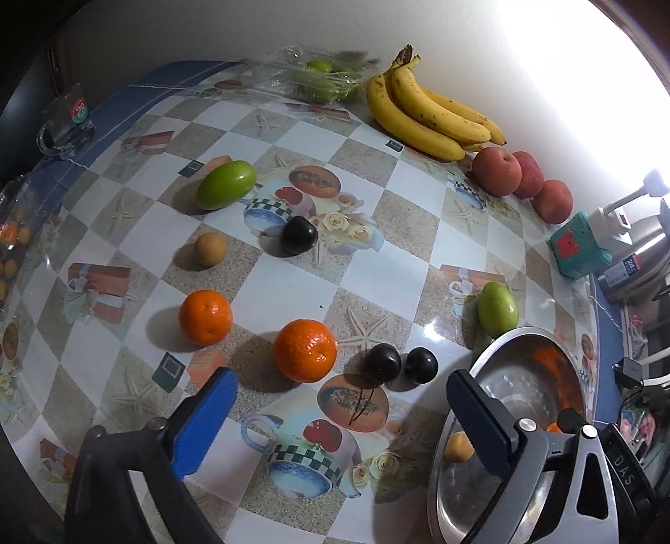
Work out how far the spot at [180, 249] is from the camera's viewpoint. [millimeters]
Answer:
186 millimeters.
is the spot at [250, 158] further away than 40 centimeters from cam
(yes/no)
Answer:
No.
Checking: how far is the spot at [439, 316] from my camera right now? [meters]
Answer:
0.213 meters.
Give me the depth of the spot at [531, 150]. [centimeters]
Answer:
31.0 centimeters.
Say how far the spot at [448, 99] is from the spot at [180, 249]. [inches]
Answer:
15.5 inches.
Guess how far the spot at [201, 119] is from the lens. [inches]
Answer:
9.7 inches.
